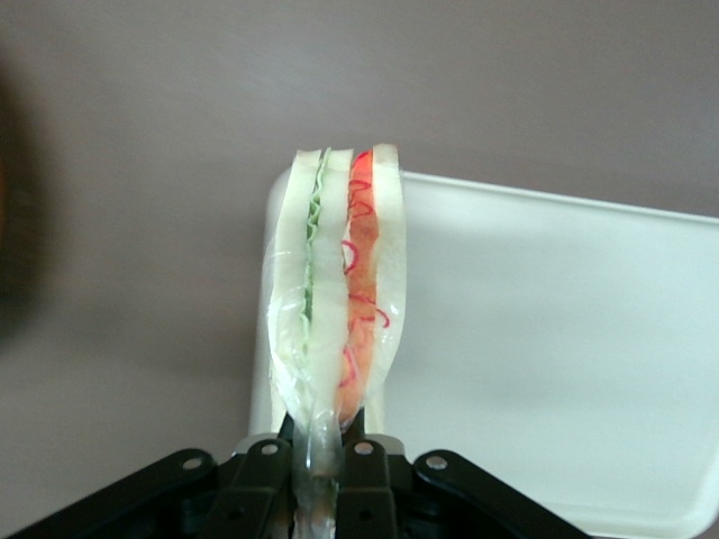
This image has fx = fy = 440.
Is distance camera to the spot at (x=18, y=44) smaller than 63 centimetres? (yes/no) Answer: yes
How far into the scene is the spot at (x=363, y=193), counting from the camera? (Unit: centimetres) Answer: approximately 17 centimetres
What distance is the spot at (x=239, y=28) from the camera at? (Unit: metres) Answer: approximately 0.26 metres
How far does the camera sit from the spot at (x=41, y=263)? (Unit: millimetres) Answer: approximately 293 millimetres
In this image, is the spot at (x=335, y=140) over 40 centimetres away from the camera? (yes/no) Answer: no
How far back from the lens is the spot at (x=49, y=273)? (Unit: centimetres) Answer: approximately 30 centimetres
